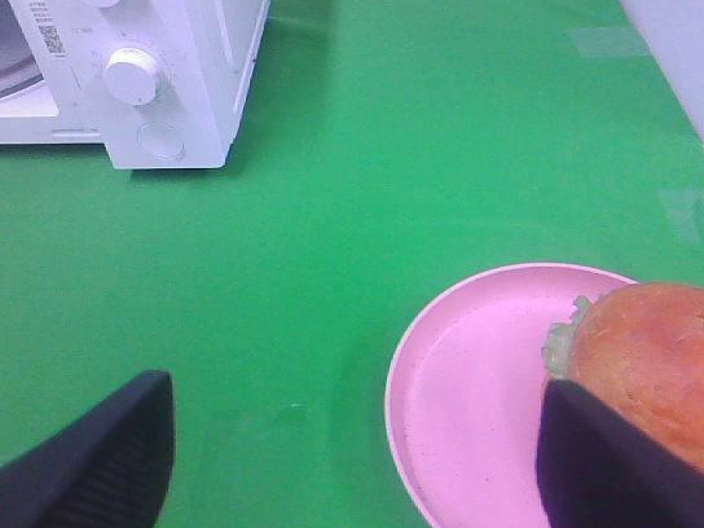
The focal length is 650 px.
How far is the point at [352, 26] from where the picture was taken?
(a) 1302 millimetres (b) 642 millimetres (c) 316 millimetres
(b)

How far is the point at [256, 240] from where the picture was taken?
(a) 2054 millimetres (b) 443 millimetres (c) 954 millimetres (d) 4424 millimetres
(b)

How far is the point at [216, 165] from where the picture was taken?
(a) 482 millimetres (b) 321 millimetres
(a)

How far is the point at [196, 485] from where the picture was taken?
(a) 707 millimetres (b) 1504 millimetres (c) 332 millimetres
(c)

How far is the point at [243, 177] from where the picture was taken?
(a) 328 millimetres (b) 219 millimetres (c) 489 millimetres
(c)

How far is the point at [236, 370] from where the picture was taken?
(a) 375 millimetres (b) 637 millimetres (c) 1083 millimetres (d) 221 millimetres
(a)

